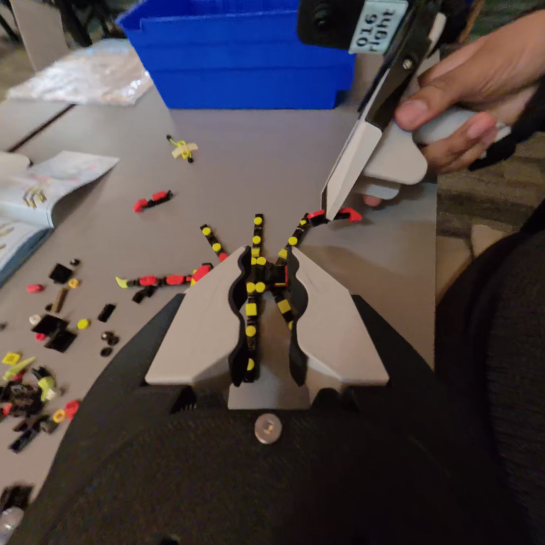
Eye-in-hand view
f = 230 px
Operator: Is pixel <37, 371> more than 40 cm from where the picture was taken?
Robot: no
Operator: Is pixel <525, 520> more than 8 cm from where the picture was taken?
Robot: yes
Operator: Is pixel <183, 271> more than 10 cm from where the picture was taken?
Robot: yes
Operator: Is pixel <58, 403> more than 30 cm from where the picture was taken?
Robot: no
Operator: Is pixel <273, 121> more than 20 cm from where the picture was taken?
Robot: yes
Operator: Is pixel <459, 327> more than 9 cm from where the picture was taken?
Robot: yes
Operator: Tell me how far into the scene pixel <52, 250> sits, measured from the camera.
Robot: about 24.5 cm
